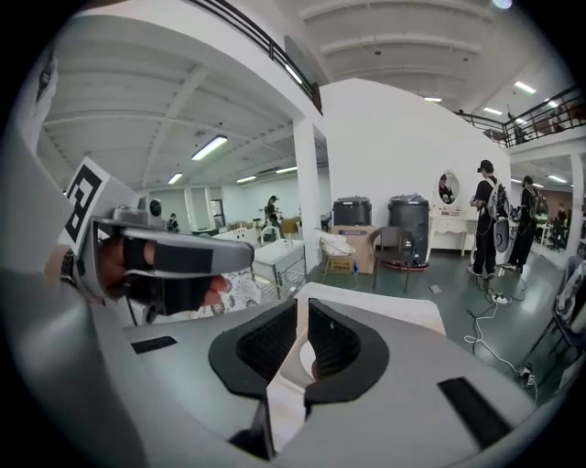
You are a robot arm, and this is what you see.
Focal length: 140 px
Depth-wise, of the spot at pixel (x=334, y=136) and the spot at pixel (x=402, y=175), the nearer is the spot at pixel (x=402, y=175).
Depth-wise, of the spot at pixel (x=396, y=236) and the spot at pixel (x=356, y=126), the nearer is the spot at pixel (x=396, y=236).
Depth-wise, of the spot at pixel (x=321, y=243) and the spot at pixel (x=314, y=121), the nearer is the spot at pixel (x=321, y=243).
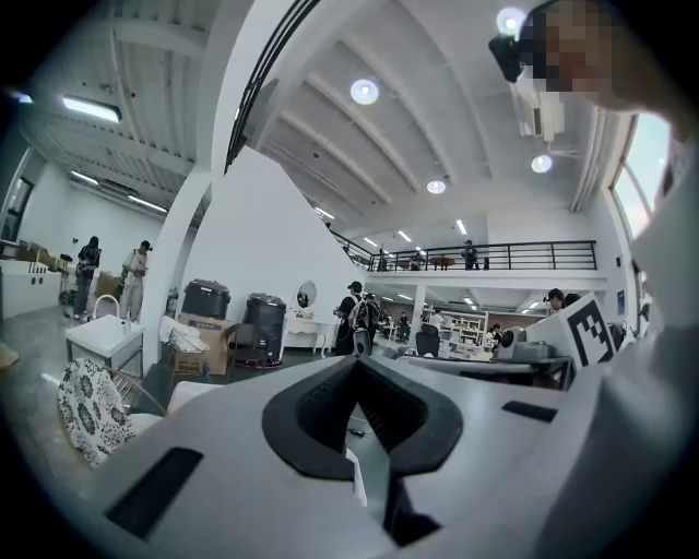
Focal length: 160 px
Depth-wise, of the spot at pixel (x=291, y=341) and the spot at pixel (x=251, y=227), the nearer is the spot at pixel (x=251, y=227).
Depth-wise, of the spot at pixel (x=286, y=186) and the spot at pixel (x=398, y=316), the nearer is the spot at pixel (x=286, y=186).
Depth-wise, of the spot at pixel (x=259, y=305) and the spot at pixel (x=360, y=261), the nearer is the spot at pixel (x=259, y=305).
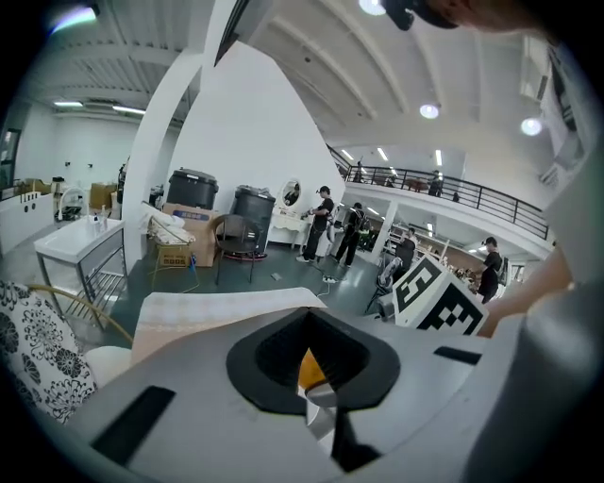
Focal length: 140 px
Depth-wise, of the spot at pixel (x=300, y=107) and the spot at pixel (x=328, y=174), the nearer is the spot at pixel (x=300, y=107).
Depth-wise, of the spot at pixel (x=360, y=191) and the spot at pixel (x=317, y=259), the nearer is the spot at pixel (x=317, y=259).
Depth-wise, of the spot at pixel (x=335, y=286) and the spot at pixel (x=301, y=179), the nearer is the spot at pixel (x=335, y=286).
